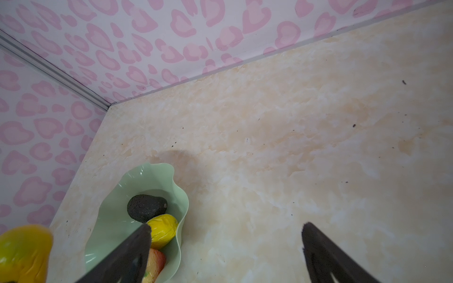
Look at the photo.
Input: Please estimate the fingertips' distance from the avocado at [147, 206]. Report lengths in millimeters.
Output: Roughly 262 mm
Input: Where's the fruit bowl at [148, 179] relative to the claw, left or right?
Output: Left
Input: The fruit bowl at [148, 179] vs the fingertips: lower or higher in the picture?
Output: Higher
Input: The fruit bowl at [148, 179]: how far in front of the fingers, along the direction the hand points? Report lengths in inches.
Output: Roughly 8.0 in
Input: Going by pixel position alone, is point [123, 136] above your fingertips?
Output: Yes
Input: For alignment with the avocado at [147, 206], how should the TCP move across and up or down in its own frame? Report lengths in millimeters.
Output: Left by 145 mm, then down by 152 mm
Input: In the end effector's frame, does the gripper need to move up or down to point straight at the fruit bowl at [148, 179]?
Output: Down
